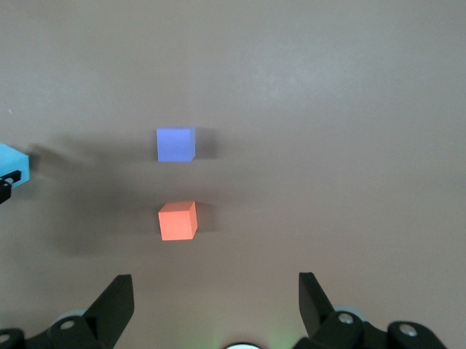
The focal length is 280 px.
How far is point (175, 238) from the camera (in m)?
0.560
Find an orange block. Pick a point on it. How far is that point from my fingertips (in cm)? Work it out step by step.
Where the fingertips would meet: pixel (216, 278), depth: about 16.4 cm
Orange block: pixel (177, 219), depth: about 54.9 cm
Forward = object depth - fingertip depth = 54.9 - 16.4 = 38.5 cm
Right of the fingertips: about -10.1 cm
Down from the fingertips: about 2.7 cm
Total distance = sqrt(forward^2 + right^2 + down^2) = sqrt(38.5^2 + (-10.1)^2 + 2.7^2) = 39.9 cm
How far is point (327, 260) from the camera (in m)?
0.624
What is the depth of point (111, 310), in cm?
12.3
